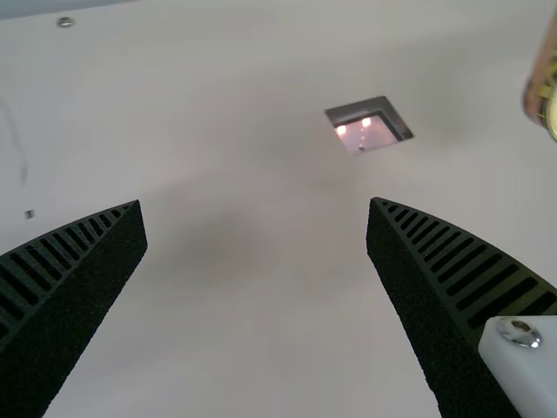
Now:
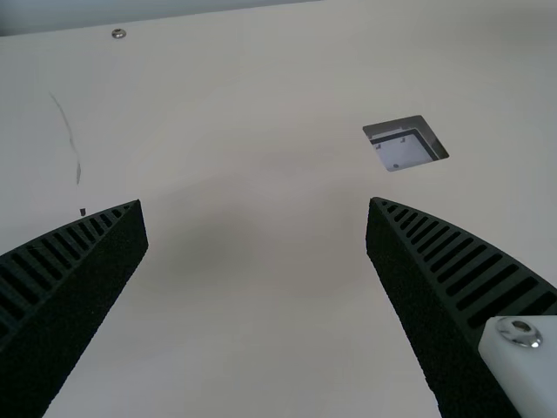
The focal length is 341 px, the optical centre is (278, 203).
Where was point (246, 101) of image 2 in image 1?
[203, 89]
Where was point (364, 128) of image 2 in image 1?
[326, 111]
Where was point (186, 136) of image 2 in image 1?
[140, 128]
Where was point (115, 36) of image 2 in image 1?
[61, 24]
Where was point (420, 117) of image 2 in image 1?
[384, 97]
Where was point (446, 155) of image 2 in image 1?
[411, 135]
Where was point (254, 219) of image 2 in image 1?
[213, 212]
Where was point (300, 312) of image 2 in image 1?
[262, 305]
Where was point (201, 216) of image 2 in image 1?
[156, 212]
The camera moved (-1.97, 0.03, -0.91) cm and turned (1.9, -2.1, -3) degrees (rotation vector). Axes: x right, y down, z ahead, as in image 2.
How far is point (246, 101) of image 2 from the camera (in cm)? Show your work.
In image 1: (203, 89)
Lens distortion: small
With the camera's turn undone = (203, 89) rotated by (-1.9, 2.1, 3) degrees = (222, 99)
Disparity in x = 222 − 246 = -24 px
Pixels from centre = 222 − 278 = -56 px
Depth = (focal length × move right − pixels from centre × move ahead) / disparity = (341 × (-1.97) − (-56) × (-0.91)) / (-24) = (-671.77 − 50.96) / (-24) = -722.73 / (-24) = 30.1 cm
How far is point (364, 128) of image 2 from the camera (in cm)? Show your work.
In image 1: (326, 111)
Lens distortion: small
With the camera's turn undone = (326, 111) rotated by (-1.9, 2.1, 3) degrees = (343, 125)
Disparity in x = 343 − 364 = -21 px
Pixels from centre = 343 − 278 = 65 px
Depth = (focal length × move right − pixels from centre × move ahead) / disparity = (341 × (-1.97) − 65 × (-0.91)) / (-21) = (-671.77 − (-59.15)) / (-21) = -612.62 / (-21) = 29.2 cm
